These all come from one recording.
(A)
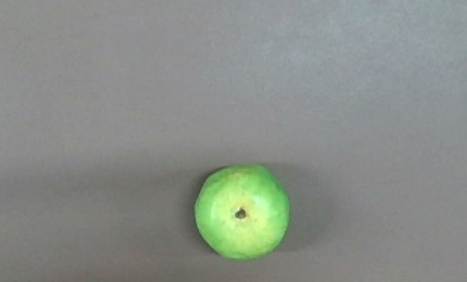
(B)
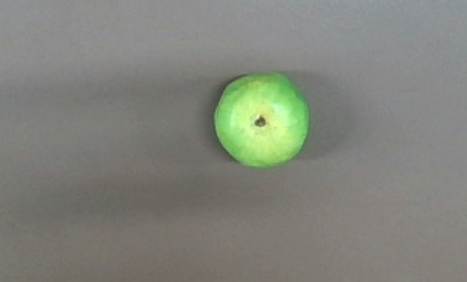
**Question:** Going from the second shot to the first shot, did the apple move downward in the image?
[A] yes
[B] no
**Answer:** A

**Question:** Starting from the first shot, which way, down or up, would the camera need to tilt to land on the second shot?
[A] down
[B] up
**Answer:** A

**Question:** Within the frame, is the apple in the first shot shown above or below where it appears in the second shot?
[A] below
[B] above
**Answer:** A

